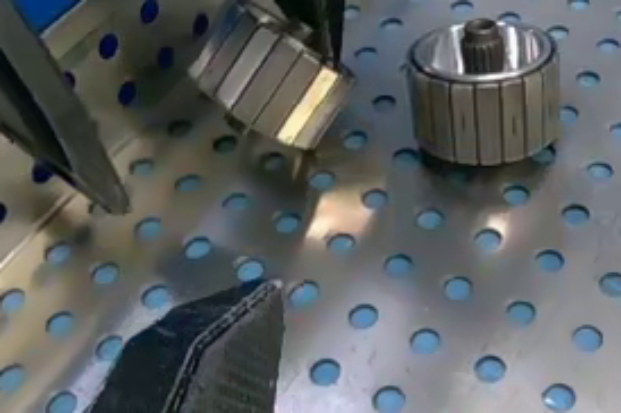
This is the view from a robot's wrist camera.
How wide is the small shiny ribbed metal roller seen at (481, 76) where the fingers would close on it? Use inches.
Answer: 1.4in.
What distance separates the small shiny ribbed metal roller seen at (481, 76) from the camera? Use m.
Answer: 0.203m.
